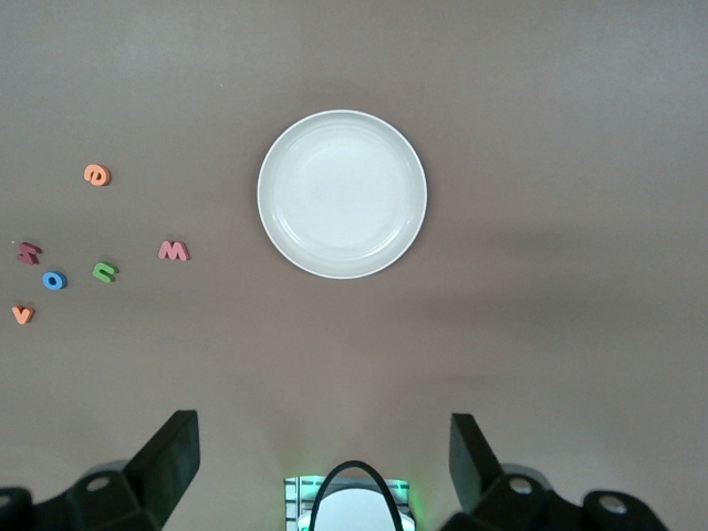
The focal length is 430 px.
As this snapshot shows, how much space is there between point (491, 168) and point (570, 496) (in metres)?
0.54

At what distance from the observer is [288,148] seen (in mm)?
495

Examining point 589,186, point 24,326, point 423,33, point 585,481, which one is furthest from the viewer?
point 585,481

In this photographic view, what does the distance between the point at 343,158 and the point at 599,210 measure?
0.32m

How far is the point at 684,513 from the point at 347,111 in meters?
0.80

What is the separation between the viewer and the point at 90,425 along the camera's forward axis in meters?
0.64

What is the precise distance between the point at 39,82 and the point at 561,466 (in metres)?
0.87

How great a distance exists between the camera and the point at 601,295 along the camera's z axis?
56.2cm

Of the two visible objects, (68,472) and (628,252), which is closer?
(628,252)

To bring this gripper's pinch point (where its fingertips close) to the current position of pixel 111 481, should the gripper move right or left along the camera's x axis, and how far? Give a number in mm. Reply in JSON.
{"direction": "left", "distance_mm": 49}

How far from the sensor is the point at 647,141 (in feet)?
1.64

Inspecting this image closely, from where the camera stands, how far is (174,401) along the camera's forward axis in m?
0.62

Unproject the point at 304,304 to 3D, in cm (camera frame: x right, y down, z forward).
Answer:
(-6.9, 5.0, 57.3)

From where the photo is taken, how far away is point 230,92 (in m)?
0.49

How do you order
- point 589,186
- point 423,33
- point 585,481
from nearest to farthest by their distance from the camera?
point 423,33 → point 589,186 → point 585,481

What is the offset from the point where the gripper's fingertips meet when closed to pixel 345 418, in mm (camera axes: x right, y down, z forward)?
(-6, 164, 468)

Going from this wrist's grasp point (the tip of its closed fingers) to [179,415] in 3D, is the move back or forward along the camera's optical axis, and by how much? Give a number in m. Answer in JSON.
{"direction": "back", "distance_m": 0.026}

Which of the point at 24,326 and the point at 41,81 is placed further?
the point at 24,326

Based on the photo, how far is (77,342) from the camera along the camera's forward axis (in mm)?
596

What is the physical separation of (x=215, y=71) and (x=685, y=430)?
81.0cm

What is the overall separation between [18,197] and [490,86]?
1.929 ft

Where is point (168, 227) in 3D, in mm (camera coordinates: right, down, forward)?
(-238, -51, 540)

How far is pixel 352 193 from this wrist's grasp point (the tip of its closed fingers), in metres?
0.39

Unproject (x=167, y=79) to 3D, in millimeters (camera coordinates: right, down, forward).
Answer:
(-216, -215, 484)

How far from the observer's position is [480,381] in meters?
0.61

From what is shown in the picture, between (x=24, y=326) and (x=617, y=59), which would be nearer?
(x=617, y=59)

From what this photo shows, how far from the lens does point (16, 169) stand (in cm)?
51.8
